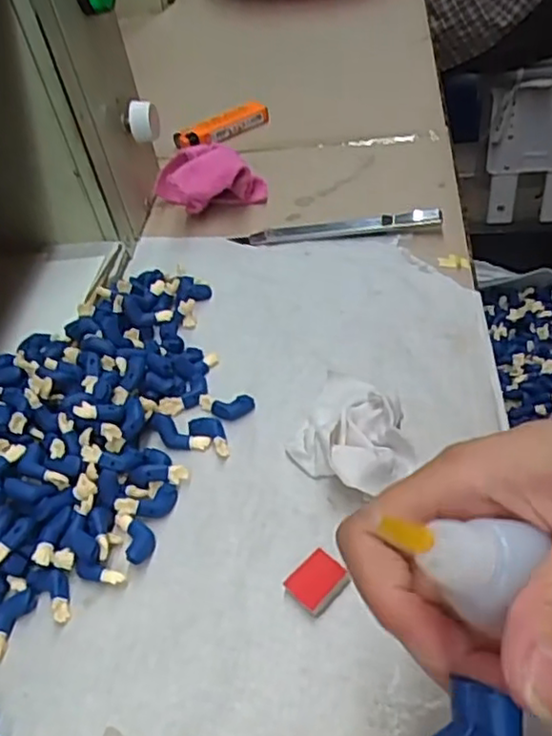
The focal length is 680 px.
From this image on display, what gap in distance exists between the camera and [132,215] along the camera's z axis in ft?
1.513

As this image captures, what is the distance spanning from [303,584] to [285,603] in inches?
0.42

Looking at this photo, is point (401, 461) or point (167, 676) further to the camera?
point (401, 461)

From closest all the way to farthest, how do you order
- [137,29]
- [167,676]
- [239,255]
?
[167,676], [239,255], [137,29]

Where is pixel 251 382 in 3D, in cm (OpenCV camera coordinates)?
(-1.3, 0.8, 36.3)

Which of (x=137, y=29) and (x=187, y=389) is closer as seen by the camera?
(x=187, y=389)

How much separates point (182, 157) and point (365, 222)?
5.42 inches

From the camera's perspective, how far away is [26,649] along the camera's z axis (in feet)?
0.892

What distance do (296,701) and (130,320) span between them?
0.738ft

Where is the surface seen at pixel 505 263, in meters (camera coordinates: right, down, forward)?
(0.227, -0.103, 0.669)

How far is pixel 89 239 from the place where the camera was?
0.441 metres

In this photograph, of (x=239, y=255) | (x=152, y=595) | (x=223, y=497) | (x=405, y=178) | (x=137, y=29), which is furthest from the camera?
(x=137, y=29)

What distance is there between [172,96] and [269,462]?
2.242 ft

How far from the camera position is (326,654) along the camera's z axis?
0.253 metres

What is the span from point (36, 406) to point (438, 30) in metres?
0.957

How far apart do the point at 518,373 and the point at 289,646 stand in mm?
445

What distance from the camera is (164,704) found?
249mm

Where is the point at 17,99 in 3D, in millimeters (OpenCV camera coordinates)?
(-144, -150, 386)

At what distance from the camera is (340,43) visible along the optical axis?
2.418 ft

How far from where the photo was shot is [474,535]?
167 mm

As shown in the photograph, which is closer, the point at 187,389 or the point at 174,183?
the point at 187,389

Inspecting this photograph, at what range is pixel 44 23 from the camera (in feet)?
1.161

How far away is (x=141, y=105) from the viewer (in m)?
0.437
